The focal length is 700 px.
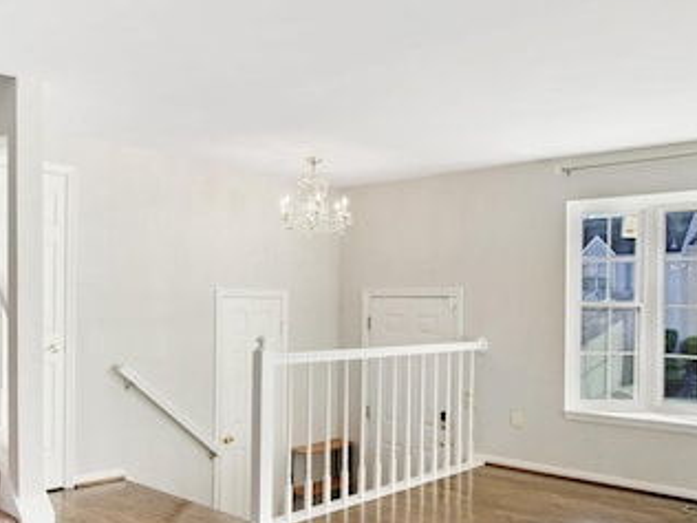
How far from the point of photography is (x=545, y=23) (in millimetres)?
2622

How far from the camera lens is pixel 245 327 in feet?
18.6

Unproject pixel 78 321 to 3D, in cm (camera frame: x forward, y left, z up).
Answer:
(465, 174, -39)

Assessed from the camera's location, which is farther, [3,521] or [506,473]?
[506,473]

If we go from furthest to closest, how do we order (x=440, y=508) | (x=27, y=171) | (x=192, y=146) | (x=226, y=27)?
(x=192, y=146) > (x=440, y=508) > (x=27, y=171) > (x=226, y=27)

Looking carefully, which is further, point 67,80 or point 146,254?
point 146,254

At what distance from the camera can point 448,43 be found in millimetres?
2865

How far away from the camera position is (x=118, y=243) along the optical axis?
4.91 meters

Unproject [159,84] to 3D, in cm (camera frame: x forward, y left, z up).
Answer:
(357, 92, 86)

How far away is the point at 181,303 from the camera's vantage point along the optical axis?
17.2 ft

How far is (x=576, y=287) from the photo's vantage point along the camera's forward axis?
493 cm

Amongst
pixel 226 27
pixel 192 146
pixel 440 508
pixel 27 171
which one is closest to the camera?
pixel 226 27

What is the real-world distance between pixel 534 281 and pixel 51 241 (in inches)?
129

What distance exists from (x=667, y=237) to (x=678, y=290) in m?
0.37

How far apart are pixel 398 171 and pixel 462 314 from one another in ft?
4.04

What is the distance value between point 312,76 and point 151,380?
8.81 feet

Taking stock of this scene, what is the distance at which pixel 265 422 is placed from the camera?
3715 mm

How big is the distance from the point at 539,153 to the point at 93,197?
3.01 m

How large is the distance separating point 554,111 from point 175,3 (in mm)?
2097

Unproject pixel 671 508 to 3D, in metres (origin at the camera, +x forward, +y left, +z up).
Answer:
(4.07, -1.94, -1.49)

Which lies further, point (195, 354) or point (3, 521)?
point (195, 354)

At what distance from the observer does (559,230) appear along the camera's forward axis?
4984 millimetres

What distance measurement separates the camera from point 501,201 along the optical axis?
531cm
